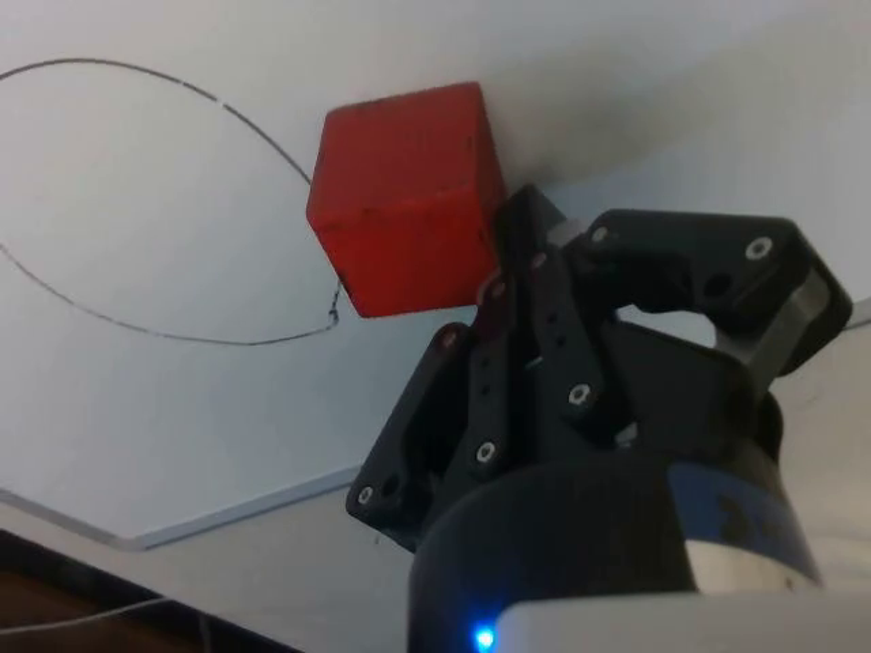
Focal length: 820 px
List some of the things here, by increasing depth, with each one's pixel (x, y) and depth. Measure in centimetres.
1. red cube: [406, 192]; 21.7 cm
2. whiteboard: [177, 359]; 38.4 cm

